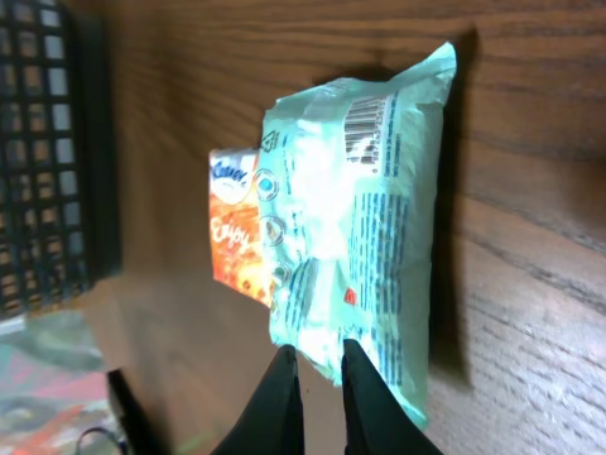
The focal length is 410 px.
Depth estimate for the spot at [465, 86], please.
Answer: 5.0 inches
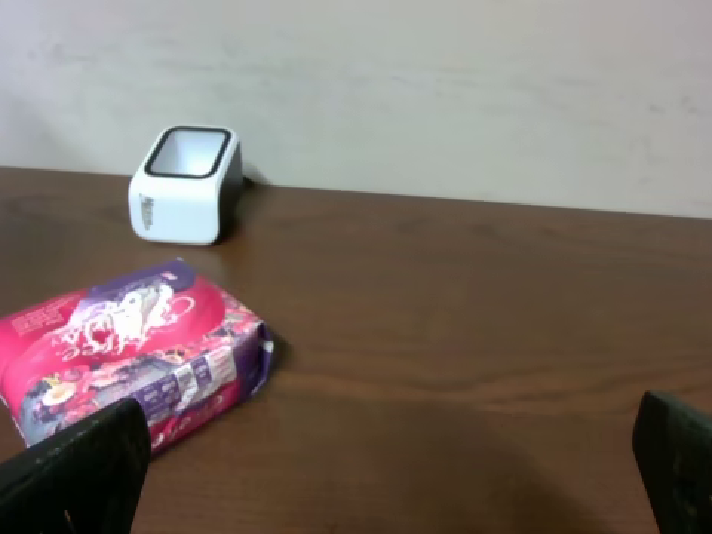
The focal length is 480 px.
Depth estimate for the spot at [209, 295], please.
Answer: 12.2 inches
